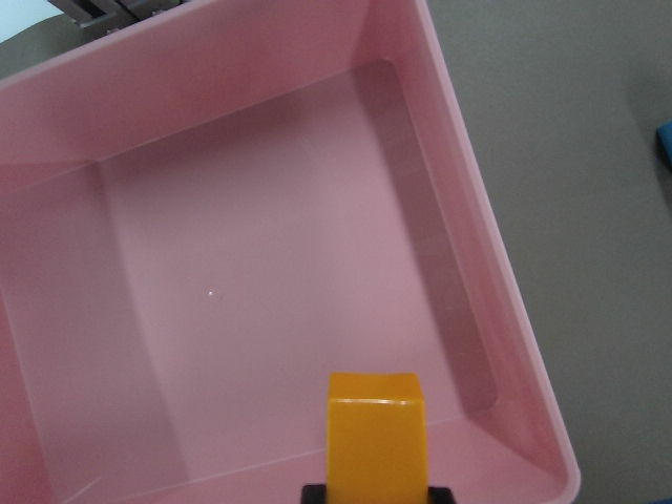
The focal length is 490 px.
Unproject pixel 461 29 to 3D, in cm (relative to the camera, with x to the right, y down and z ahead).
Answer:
(7.5, -13.4, 29.4)

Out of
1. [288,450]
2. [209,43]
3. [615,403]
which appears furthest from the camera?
[288,450]

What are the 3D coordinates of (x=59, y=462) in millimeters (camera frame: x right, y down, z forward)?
(-189, 144, 329)

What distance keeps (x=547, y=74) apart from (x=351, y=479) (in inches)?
10.00

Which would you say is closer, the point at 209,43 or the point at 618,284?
the point at 209,43

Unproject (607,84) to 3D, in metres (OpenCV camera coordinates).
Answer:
(0.156, -0.096, 0.281)

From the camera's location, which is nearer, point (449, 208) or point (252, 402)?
point (449, 208)

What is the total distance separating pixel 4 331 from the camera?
332 mm

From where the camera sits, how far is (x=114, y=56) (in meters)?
0.23

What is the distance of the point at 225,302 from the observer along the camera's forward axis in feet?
1.02

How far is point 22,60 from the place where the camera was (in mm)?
340

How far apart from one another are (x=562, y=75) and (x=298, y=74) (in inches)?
6.11

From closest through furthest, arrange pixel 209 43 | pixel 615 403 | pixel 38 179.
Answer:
1. pixel 209 43
2. pixel 615 403
3. pixel 38 179

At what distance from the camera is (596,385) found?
277mm

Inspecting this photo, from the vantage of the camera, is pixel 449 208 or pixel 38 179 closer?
pixel 449 208

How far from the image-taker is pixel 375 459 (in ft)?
0.46

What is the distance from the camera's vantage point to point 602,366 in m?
0.28

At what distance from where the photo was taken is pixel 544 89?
0.29m

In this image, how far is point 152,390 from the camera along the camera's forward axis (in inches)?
12.53

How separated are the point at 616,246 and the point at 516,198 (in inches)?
2.44

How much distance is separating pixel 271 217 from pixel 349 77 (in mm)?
100

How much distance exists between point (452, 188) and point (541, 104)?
0.293ft

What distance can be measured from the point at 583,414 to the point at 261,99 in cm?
26.9
